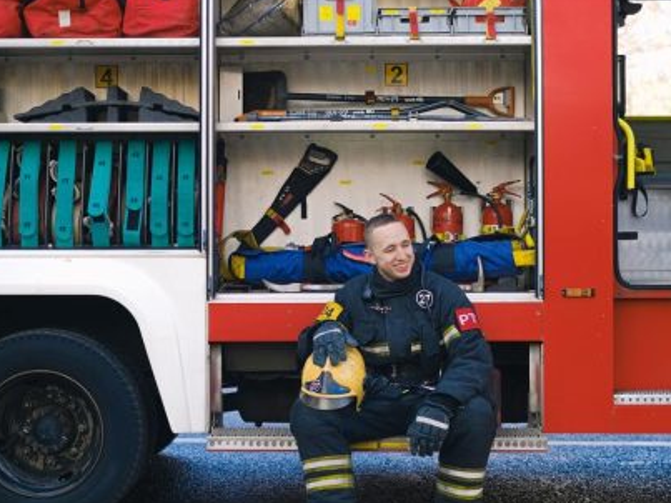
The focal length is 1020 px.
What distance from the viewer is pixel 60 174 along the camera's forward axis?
480 centimetres

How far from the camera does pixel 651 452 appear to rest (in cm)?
680

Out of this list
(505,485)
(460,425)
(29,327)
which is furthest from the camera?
(505,485)

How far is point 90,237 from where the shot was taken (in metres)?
4.78

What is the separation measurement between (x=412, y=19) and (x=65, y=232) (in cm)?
190

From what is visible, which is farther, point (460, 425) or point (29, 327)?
point (29, 327)

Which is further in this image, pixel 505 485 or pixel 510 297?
pixel 505 485

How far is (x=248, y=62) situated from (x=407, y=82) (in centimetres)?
85

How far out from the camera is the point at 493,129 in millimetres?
4757

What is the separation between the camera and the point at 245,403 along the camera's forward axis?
4.84 meters

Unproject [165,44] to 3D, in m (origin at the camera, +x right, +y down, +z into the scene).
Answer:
(-0.79, -0.97, 4.74)

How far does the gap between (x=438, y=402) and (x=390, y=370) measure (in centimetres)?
42

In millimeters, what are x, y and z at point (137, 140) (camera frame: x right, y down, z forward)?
(-955, -534, 4893)

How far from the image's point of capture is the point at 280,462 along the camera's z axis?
250 inches

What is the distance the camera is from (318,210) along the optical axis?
5485 millimetres

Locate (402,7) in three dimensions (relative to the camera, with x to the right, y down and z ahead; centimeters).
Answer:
(35, -128, 539)

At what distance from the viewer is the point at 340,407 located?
13.5ft

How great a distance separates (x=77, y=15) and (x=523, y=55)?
7.53ft

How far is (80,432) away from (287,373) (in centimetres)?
99

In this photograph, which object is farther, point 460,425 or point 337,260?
point 337,260

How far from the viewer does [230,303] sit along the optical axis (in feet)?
14.8

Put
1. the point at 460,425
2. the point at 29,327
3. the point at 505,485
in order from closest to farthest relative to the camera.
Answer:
1. the point at 460,425
2. the point at 29,327
3. the point at 505,485

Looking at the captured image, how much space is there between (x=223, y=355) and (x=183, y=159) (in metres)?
0.94
